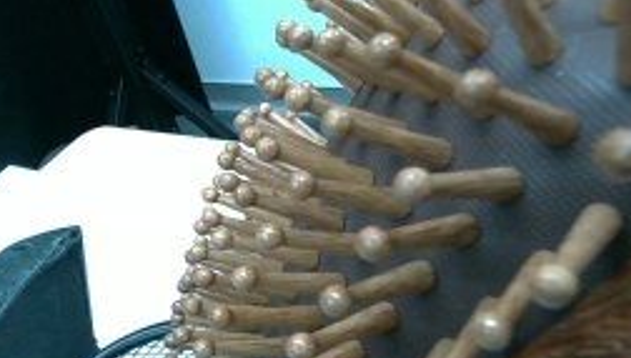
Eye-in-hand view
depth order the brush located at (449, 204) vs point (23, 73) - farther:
Point (23, 73)
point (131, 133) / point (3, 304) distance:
47.2 cm
